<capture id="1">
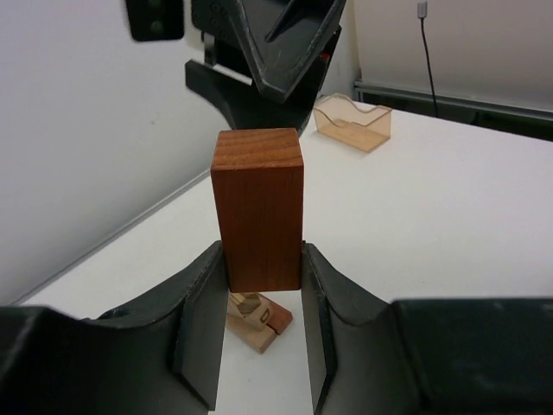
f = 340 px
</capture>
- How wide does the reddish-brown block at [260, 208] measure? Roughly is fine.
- 3 centimeters
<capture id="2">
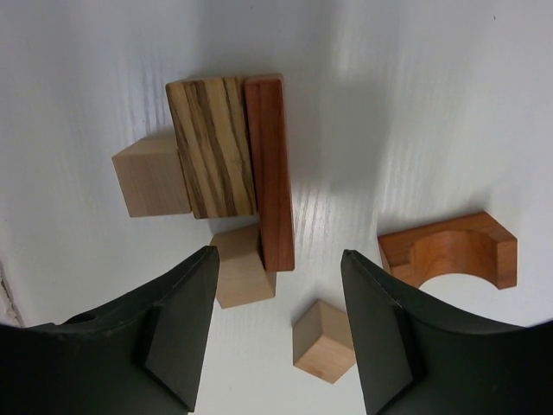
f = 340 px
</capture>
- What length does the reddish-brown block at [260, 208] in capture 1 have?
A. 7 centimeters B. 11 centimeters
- A.
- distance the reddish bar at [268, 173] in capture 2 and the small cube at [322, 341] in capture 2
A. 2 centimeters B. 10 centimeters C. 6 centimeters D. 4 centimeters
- B.
